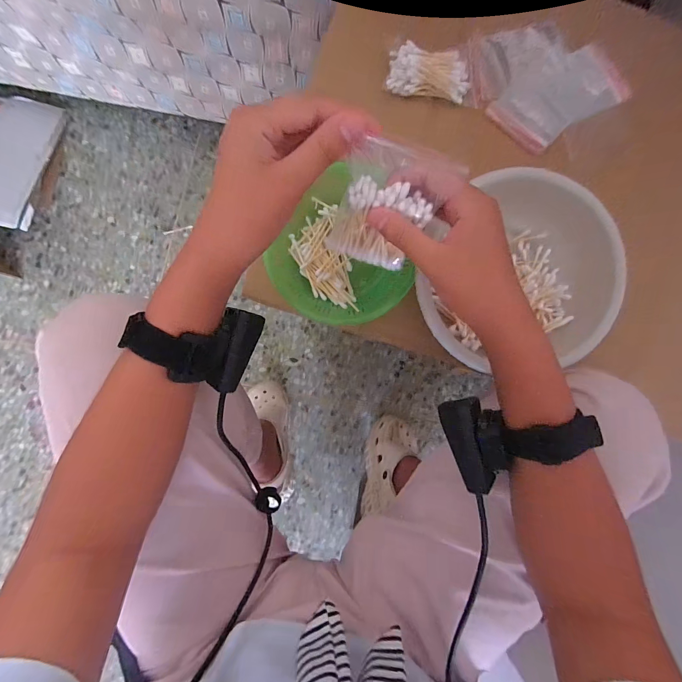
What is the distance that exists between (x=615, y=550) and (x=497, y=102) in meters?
0.45

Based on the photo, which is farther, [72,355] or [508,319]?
[72,355]

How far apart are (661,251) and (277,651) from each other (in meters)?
0.76

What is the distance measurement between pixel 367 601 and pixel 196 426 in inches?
10.41

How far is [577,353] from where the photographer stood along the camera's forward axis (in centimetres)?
33.1

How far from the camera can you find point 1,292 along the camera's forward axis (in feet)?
2.56

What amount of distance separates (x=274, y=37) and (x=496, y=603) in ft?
2.67

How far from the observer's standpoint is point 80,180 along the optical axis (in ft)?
2.63

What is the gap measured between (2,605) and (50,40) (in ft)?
2.92

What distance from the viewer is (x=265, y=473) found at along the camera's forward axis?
2.030 feet

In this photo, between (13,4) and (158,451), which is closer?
(158,451)

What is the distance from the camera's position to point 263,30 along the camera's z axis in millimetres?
542

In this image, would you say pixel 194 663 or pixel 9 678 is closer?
pixel 9 678

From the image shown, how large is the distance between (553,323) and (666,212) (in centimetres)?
41.0

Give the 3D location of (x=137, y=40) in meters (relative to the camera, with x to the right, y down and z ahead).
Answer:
(-0.362, -0.535, 0.598)

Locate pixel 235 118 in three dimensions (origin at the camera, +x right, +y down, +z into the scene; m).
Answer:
(-0.061, -0.128, 0.194)

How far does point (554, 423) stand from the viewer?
0.763 ft

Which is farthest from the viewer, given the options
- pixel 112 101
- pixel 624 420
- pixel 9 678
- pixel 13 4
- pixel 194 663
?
pixel 112 101

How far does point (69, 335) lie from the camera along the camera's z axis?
28.0 centimetres

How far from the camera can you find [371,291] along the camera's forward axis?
374mm

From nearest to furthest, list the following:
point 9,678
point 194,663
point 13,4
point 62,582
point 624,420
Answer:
point 9,678
point 62,582
point 624,420
point 194,663
point 13,4

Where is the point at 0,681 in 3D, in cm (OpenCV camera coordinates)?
(-15.7, 15.6, 15.4)

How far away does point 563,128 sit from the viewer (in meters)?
0.39
